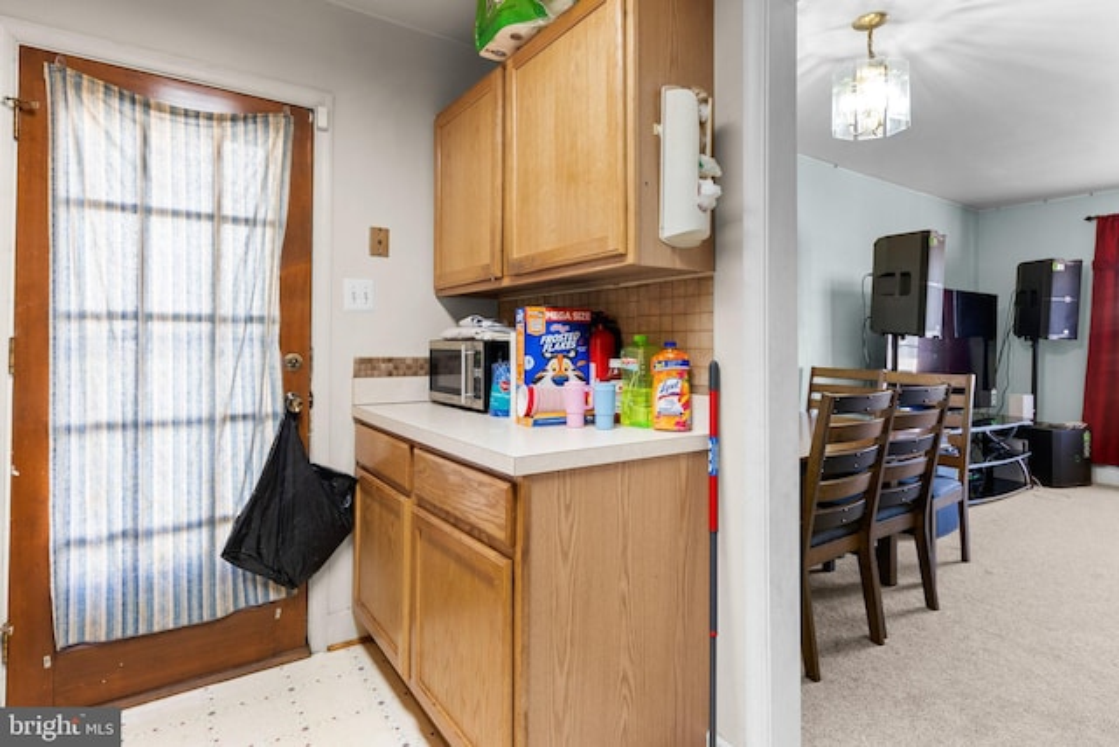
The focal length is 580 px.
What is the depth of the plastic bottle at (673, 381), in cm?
156.0
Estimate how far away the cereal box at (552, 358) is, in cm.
178.5
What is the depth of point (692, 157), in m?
1.409
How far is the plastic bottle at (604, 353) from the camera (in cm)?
188.9
